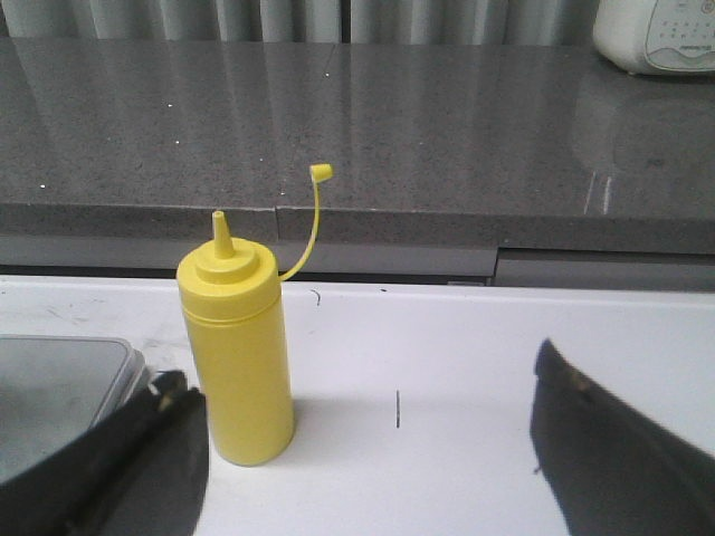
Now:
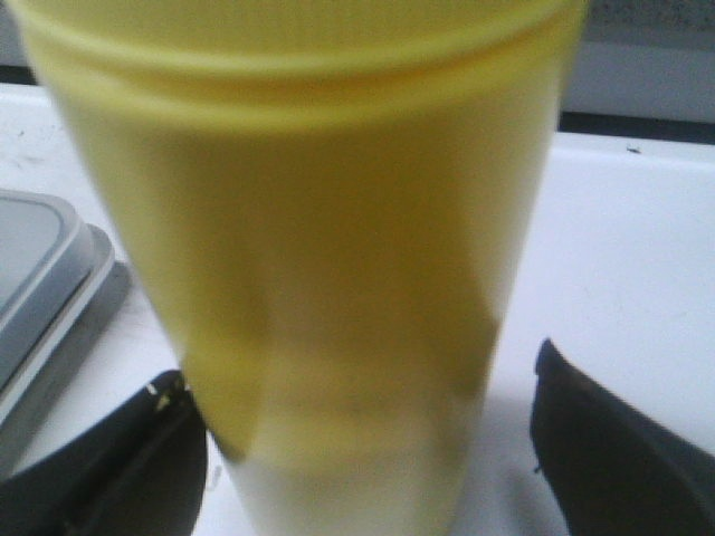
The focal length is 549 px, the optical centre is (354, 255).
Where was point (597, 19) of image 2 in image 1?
[353, 238]
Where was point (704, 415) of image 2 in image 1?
[388, 398]
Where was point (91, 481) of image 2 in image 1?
on the gripper
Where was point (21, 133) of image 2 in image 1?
[70, 305]
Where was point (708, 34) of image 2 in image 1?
[400, 241]
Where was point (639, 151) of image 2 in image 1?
[385, 290]
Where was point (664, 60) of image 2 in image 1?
[388, 251]
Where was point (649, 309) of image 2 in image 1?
[376, 361]
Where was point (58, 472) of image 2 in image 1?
on the gripper
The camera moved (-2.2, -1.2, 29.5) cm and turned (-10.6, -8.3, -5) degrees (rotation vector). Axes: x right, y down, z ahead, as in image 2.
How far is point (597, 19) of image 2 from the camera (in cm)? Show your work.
In image 1: (353, 238)
Lens distortion: small
Corrected for the turn = (353, 238) rotated by (10.6, 8.3, 5) degrees = (440, 137)
Disparity in x = 440 − 597 = -157 px
Pixels from centre = 440 − 354 = 86 px
Depth = (focal length × move right − pixels from centre × move ahead) / disparity = (549 × (-2.2) − 86 × 29.5) / (-157) = (-1207.8 − 2537) / (-157) = -3744.8 / (-157) = 23.9 cm
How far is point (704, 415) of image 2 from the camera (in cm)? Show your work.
In image 1: (388, 398)
Lens distortion: small
Corrected for the turn = (388, 398) rotated by (10.6, 8.3, 5) degrees = (459, 301)
Disparity in x = 459 − 704 = -245 px
Pixels from centre = 459 − 354 = 105 px
Depth = (focal length × move right − pixels from centre × move ahead) / disparity = (549 × (-2.2) − 105 × 29.5) / (-245) = (-1207.8 − 3097.5) / (-245) = -4305.3 / (-245) = 17.6 cm
